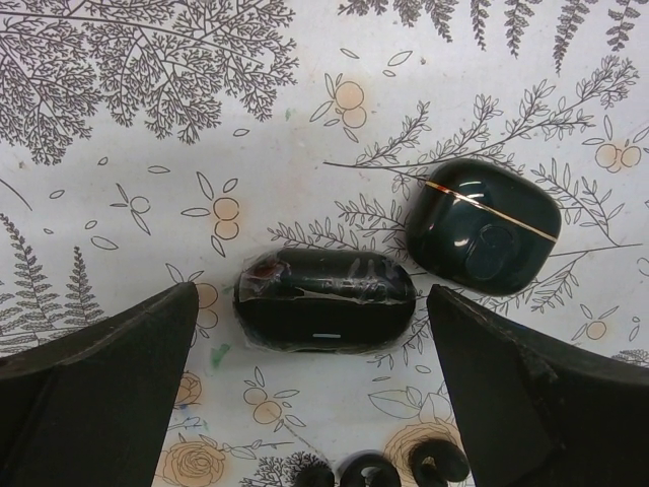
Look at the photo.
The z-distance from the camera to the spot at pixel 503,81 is 14 cm.
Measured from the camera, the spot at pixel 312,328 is 14 cm away.
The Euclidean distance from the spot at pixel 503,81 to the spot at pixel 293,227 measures 9 cm.
